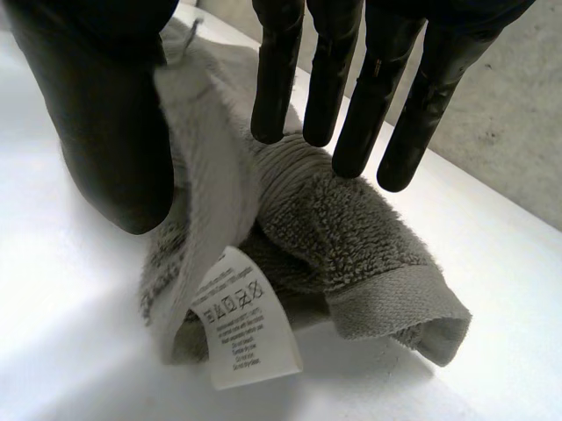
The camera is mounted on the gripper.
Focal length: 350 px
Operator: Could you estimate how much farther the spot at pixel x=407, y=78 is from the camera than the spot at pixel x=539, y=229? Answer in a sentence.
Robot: The depth of the spot at pixel x=407, y=78 exceeds that of the spot at pixel x=539, y=229 by 12 centimetres.
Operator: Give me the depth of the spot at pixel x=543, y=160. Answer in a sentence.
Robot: The spot at pixel x=543, y=160 is at a depth of 58 centimetres.
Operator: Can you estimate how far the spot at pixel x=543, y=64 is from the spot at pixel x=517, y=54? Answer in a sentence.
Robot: The real-world distance between the spot at pixel x=517, y=54 and the spot at pixel x=543, y=64 is approximately 4 centimetres.
